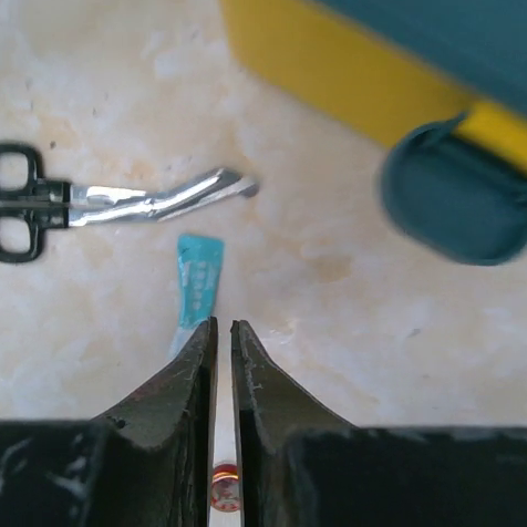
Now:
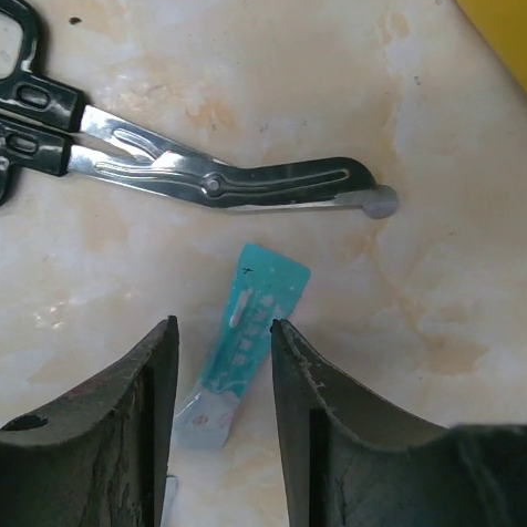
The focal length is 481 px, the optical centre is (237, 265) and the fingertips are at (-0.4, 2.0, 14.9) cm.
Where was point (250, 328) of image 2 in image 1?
[197, 284]
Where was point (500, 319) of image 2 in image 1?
[350, 235]
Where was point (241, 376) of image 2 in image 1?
[201, 315]
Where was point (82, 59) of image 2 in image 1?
[61, 163]
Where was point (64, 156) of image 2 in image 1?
[65, 218]
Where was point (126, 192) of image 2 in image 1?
[104, 227]
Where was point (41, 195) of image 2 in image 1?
[58, 243]
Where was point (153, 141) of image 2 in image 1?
[110, 195]
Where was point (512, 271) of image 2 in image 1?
[345, 204]
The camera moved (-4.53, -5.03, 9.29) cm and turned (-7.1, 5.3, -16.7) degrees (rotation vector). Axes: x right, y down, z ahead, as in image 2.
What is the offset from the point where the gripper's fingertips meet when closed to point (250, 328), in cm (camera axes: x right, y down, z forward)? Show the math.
Same point in image 1: (197, 284)
Lens distortion: small
Corrected for the turn = (197, 284) rotated by (7.1, -5.3, 16.7) degrees = (157, 206)
Parallax in y = 206 - 328 = -122 px
Pixels from centre = 206 - 265 = -59 px
Depth = (focal length × move down - pixels from centre × move ahead) / parallax = (481 × (-5.03) - (-59) × 9.29) / (-122) = (-2419.43 - (-548.11)) / (-122) = -1871.32 / (-122) = 15.3 cm
Right of the camera = (x - centre x) × depth / focal length = (250 - 237) × 15.3 / 481 = 0.4 cm
Down from the camera = (y - centre y) × depth / focal length = (328 - 265) × 15.3 / 481 = 2.0 cm
From the fingertips = (right, down, depth) - fingertips = (0.4, 2.0, 15.3) - (-0.4, 2.0, 14.9) = (0.8, 0.0, 0.4) cm
Between the fingers? yes
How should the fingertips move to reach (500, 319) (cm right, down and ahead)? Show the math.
Same point in image 1: (350, 235)
Lens distortion: small
Corrected for the turn = (350, 235) rotated by (7.1, -5.3, 16.7) degrees = (318, 204)
Parallax in x = 318 - 500 = -182 px
Pixels from centre = 318 - 237 = 81 px
Depth = (focal length × move right - pixels from centre × move ahead) / parallax = (481 × (-4.53) - 81 × 9.29) / (-182) = (-2178.93 - 752.49) / (-182) = -2931.42 / (-182) = 16.1 cm
Right of the camera = (x - centre x) × depth / focal length = (500 - 237) × 16.1 / 481 = 8.8 cm
Down from the camera = (y - centre y) × depth / focal length = (319 - 265) × 16.1 / 481 = 1.8 cm
From the fingertips = (right, down, depth) - fingertips = (8.8, 1.8, 16.1) - (-0.4, 2.0, 14.9) = (9.2, -0.2, 1.2) cm
Between the fingers? no
